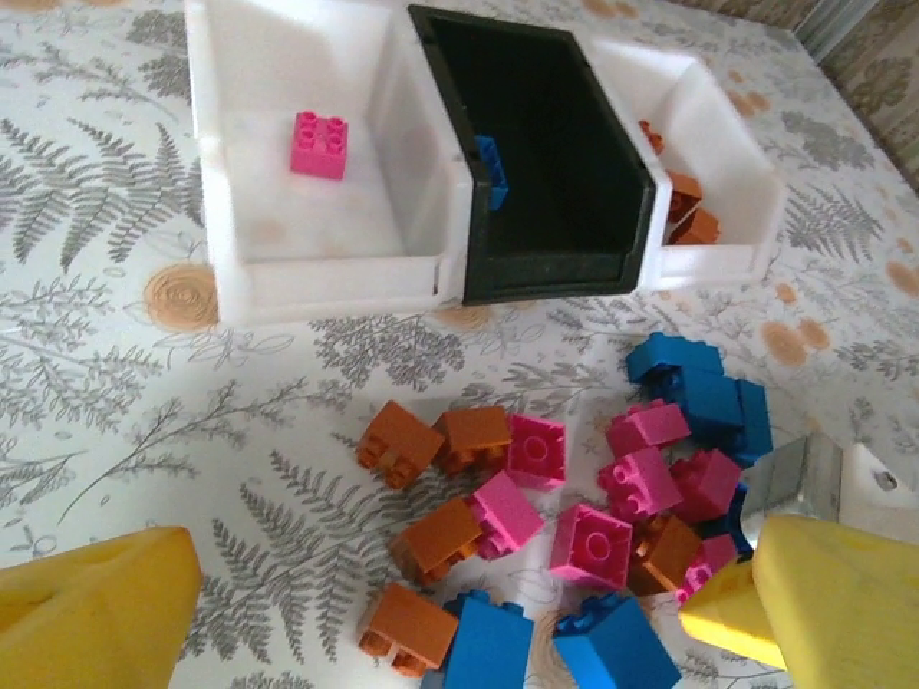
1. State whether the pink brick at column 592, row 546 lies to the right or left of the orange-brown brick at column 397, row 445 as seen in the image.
Right
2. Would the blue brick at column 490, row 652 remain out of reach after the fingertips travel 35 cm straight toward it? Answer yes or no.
No
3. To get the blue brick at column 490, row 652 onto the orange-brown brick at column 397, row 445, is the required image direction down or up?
Up
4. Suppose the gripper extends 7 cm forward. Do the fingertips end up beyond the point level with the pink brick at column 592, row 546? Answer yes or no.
No
